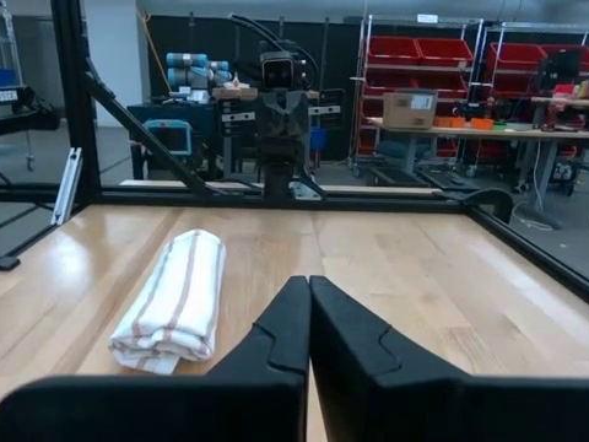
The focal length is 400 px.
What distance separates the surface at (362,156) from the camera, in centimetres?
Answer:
369.1
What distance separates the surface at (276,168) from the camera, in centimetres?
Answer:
72.7
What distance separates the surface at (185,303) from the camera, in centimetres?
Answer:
34.4
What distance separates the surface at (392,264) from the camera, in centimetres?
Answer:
54.7
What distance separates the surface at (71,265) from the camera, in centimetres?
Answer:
49.5
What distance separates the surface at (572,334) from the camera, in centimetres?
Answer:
41.8
